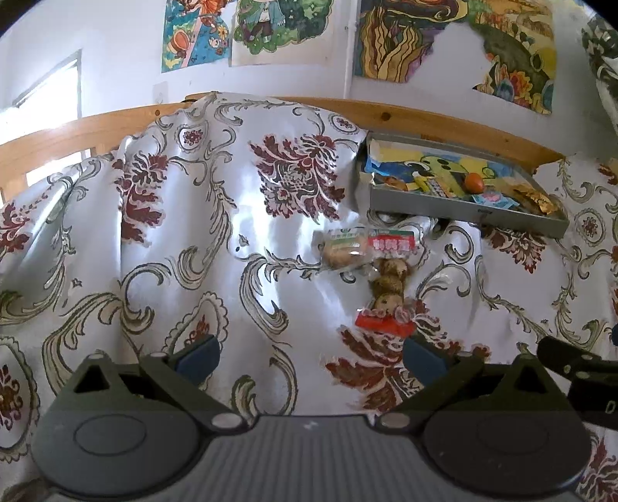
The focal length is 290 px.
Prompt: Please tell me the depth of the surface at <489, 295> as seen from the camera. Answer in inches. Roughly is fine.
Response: 12 in

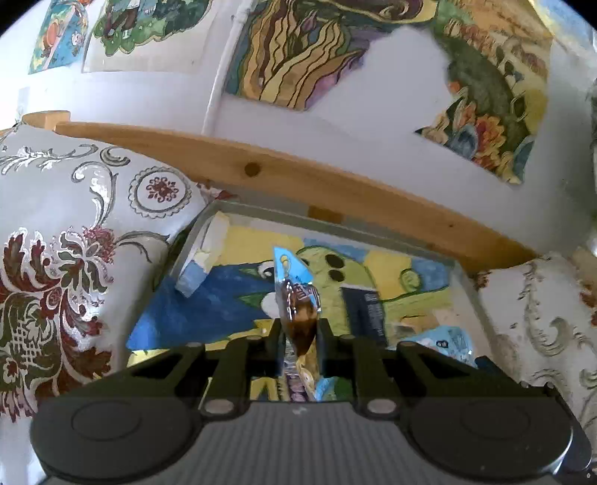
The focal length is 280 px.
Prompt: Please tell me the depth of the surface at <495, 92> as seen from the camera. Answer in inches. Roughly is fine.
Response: 12 in

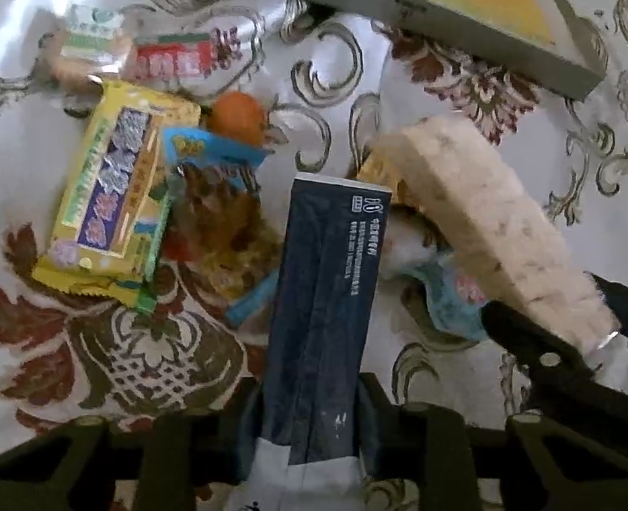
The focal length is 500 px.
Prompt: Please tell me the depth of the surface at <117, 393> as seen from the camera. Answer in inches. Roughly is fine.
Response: 7 in

